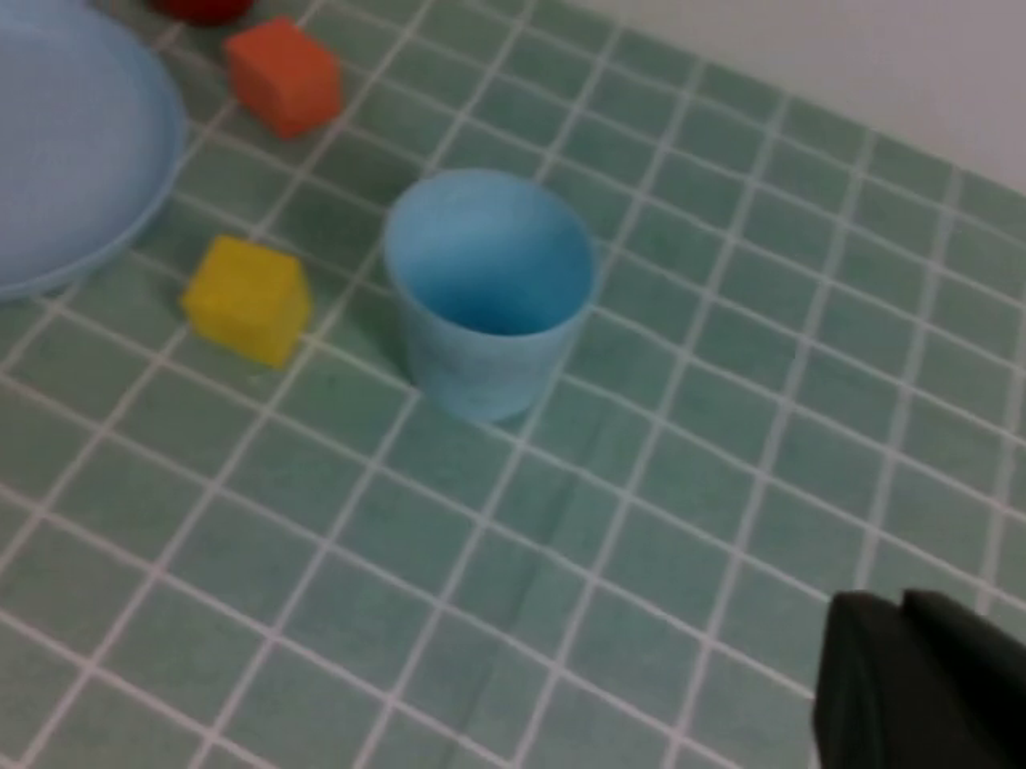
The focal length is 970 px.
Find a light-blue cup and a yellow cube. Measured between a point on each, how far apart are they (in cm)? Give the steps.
Light-blue cup: at (489, 293), depth ≈ 41.2 cm
Yellow cube: at (247, 300), depth ≈ 37.5 cm
Offset across the image ≈ 9.3 cm
Depth offset = 41.2 - 37.5 = 3.7 cm
Distance = sqrt(offset across the image^2 + depth offset^2) = sqrt(9.3^2 + 3.7^2) = 10.0 cm
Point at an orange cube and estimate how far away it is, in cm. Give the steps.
Location: (284, 71)
Edge pixels: (237, 97), (335, 57)
Size in pixels = sqrt((335 - 237)^2 + (97 - 57)^2) = 106 px
Actual size ≈ 5.2 cm
Distance from the camera = focal length * actual size / size in pixels = 970 * 5.2 / 106 = 47.6 cm
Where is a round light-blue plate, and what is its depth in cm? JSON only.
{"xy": [71, 154], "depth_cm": 43.5}
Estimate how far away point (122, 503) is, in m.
0.366
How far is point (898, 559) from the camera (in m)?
0.401
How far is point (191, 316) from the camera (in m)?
0.387
